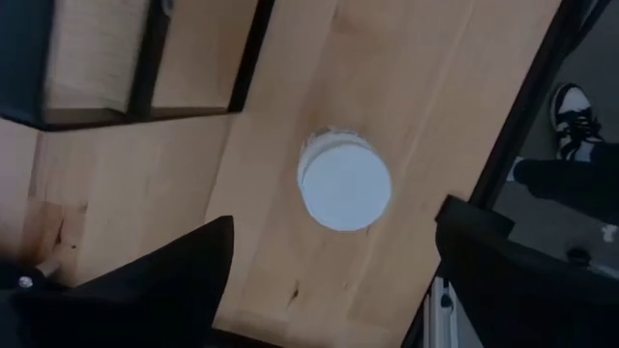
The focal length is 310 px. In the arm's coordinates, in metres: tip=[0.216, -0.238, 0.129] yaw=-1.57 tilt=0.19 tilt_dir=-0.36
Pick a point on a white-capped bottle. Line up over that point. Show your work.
White-capped bottle: at (345, 182)
Going straight down, the gripper lands at: (326, 200)
Offset right in the image ≈ 0.010 m
Offset up in the image ≈ 0.009 m
Image right, in the arm's axes = (cos(yaw), sin(yaw)) = (cos(-1.57), sin(-1.57)) = (0.001, -1.000)
Image up, in the arm's axes = (-sin(yaw), cos(yaw)) = (1.000, 0.001)
Move = offset right * image right + offset up * image up = 0.010 * (0.001, -1.000) + 0.009 * (1.000, 0.001) = (0.009, -0.010) m
Target = tip + move = (0.216, -0.238) + (0.009, -0.010) = (0.225, -0.248) m
Length of the move = sqrt(0.009^2 + (-0.010)^2) = 0.013 m
Already lined up (within 0.02 m)? 0.013 < 0.02, so yes
